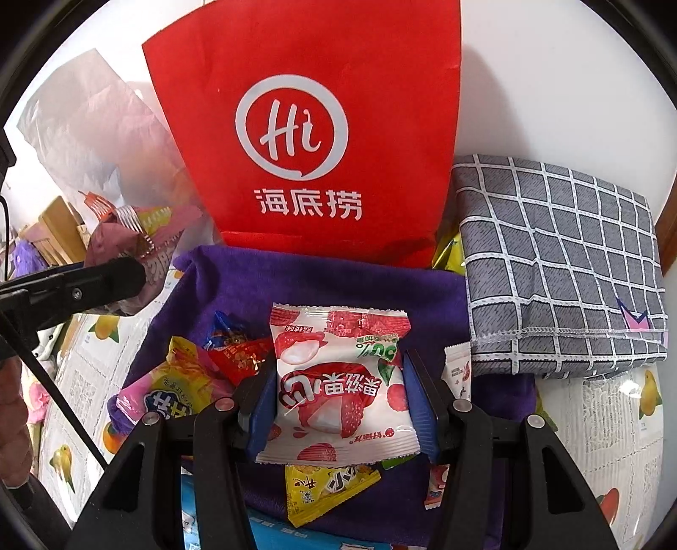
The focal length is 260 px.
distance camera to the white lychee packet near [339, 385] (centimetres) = 10.1
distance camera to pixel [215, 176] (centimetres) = 19.7
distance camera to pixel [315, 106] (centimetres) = 13.5
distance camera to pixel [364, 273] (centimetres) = 23.1
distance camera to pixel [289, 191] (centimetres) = 20.0
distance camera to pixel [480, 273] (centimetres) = 18.6
